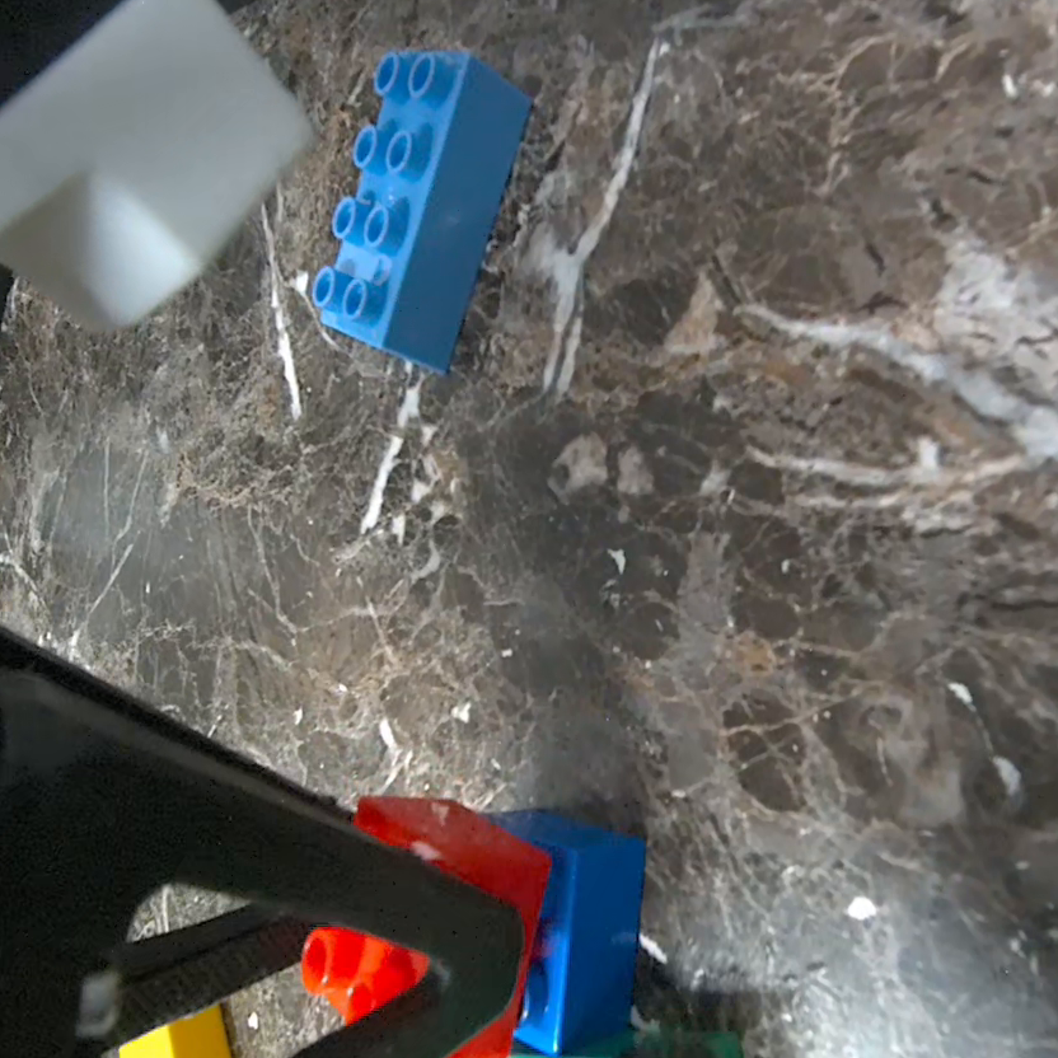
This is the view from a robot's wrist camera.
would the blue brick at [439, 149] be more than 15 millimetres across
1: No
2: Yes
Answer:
2
